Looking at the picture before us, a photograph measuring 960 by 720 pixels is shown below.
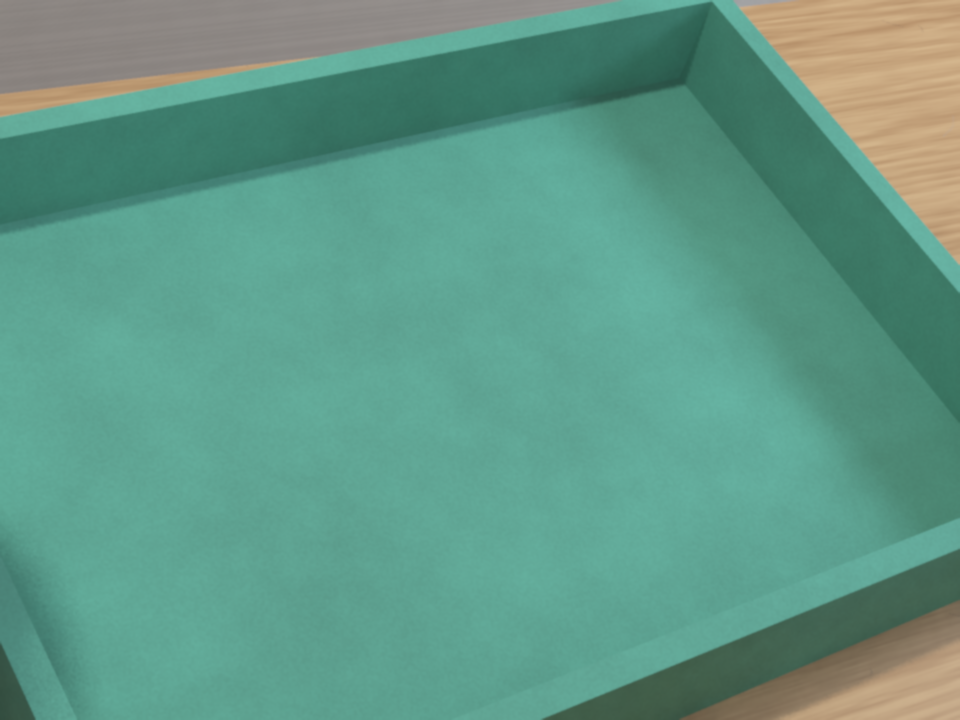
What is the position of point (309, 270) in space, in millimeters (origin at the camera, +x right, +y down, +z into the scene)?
(-42, -22, 460)

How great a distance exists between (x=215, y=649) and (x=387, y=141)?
0.164 meters

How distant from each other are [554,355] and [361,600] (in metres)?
0.091

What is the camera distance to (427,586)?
1.340 ft

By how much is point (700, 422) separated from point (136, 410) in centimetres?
13.6

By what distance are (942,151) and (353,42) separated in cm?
25.8

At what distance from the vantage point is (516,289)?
18.62 inches

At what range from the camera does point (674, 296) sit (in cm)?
48.5

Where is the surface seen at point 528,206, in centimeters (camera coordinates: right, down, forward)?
(1.3, -4.0, 49.4)

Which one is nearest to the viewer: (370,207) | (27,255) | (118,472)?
(118,472)

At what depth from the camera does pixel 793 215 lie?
0.516 m

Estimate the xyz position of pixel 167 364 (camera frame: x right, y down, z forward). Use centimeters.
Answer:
(-7.1, 0.1, 43.0)

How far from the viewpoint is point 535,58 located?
502 millimetres

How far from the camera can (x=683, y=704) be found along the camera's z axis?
0.399m

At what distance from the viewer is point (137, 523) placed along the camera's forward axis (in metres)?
0.401

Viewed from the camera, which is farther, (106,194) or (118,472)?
(106,194)

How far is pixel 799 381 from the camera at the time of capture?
1.563 feet

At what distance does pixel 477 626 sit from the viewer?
405 millimetres

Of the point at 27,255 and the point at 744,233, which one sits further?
the point at 744,233

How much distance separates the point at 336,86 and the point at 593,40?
0.080m

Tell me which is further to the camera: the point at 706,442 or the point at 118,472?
the point at 706,442

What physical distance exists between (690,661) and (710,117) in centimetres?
20.5

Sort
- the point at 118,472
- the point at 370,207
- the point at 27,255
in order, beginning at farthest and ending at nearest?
the point at 370,207 → the point at 27,255 → the point at 118,472
